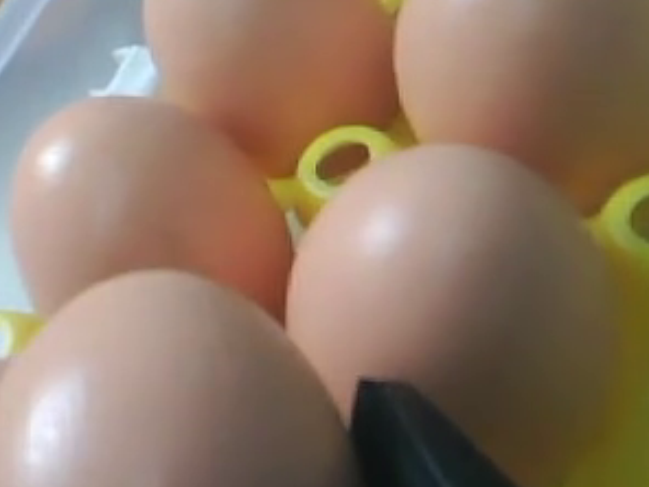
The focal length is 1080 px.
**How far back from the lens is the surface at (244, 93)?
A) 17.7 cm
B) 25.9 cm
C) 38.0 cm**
A

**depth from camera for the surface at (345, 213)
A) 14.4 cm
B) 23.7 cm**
A

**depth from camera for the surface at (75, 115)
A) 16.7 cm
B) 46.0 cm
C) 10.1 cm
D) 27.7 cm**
A

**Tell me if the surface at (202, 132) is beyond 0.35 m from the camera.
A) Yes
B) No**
B

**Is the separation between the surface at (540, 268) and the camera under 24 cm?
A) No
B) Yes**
B

